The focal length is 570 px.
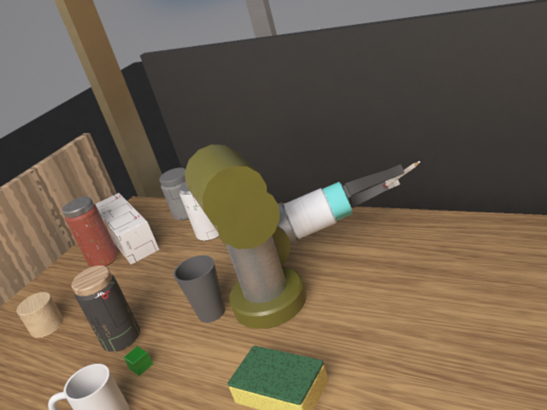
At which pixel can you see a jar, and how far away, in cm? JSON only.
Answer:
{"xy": [106, 308], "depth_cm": 90.3}

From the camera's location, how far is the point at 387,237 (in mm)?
1033

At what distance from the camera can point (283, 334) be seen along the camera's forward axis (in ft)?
2.90

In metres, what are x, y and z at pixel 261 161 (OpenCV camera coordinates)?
(-0.033, -0.117, 1.502)

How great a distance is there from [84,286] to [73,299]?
0.26 m

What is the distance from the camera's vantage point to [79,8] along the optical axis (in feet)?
6.44

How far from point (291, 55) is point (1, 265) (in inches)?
31.37

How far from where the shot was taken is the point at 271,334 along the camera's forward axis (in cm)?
89.0

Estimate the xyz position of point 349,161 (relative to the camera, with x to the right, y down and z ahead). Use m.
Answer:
(0.184, -0.105, 1.372)

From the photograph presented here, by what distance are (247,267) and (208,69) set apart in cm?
70.6

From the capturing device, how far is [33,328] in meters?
1.03

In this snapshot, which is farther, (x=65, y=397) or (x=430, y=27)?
(x=430, y=27)

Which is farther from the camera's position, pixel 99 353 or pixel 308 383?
pixel 99 353

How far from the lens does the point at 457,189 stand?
1.28 m

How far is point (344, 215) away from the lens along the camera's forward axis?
3.123 feet

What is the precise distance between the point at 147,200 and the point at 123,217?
22.6 centimetres

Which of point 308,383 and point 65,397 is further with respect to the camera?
point 65,397

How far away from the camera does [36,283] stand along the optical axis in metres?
1.22

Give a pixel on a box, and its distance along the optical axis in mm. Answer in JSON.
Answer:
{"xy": [127, 228], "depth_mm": 1163}

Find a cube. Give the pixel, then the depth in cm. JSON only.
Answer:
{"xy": [138, 360], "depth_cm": 87.6}
